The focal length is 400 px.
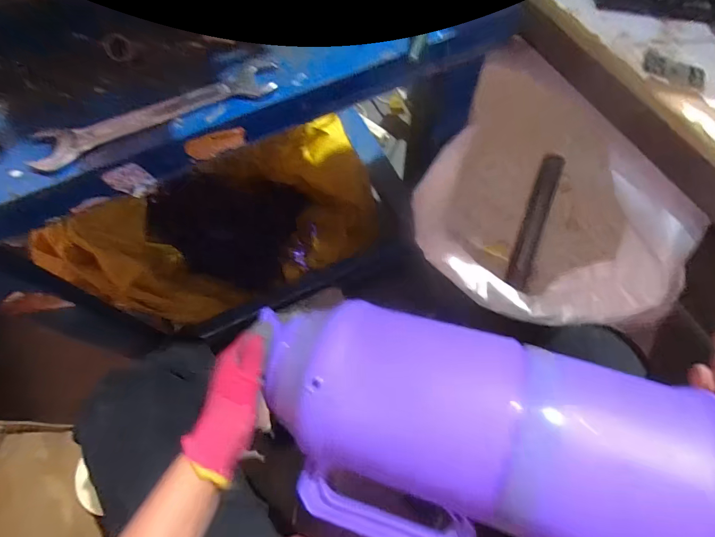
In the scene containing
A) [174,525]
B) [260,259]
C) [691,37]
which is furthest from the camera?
[260,259]

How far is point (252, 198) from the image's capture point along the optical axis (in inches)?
36.85

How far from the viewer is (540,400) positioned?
0.981 ft

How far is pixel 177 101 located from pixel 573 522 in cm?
46.2

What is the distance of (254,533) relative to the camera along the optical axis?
444mm

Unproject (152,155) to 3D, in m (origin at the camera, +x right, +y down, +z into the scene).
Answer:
(-0.183, -0.101, 0.360)

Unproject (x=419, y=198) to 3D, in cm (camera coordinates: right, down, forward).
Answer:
(9.0, -10.1, 58.3)

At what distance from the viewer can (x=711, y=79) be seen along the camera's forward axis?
36.8 centimetres

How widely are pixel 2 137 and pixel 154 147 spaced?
0.134 m

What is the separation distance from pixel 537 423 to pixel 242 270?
31.34 inches

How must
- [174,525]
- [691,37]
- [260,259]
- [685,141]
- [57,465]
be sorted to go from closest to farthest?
[174,525] → [685,141] → [691,37] → [57,465] → [260,259]

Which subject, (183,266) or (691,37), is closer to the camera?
(691,37)

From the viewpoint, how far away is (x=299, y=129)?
0.819 m

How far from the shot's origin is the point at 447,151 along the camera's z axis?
0.579 metres

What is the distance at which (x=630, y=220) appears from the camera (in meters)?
0.512

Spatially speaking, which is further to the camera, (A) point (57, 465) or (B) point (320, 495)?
(A) point (57, 465)

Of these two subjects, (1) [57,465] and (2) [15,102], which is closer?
(2) [15,102]

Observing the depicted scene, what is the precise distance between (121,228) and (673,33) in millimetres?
773

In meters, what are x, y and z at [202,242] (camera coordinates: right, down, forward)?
(-0.348, -0.058, 0.905)

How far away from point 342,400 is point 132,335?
1.697ft

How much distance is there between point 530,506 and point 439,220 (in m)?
0.384

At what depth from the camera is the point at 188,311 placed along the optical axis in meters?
0.690

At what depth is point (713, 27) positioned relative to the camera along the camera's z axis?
390mm
